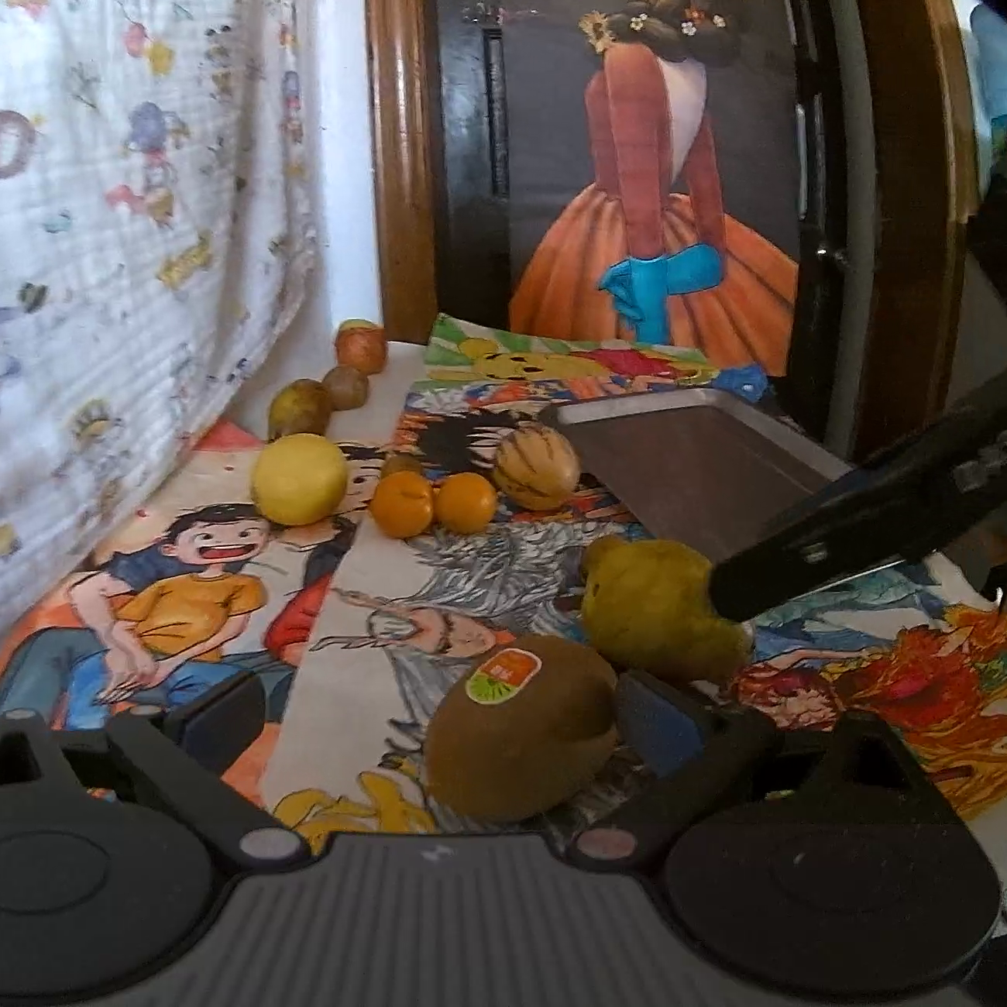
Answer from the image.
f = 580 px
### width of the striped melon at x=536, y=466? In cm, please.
5.2 centimeters

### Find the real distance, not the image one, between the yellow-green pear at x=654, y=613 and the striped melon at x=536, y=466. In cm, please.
14.6 centimeters

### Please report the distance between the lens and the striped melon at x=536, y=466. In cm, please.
32.0 centimeters

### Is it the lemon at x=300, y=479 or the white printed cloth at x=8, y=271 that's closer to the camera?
The white printed cloth

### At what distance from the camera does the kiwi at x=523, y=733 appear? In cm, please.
14.4 centimeters

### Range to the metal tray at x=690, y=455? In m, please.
0.406 meters

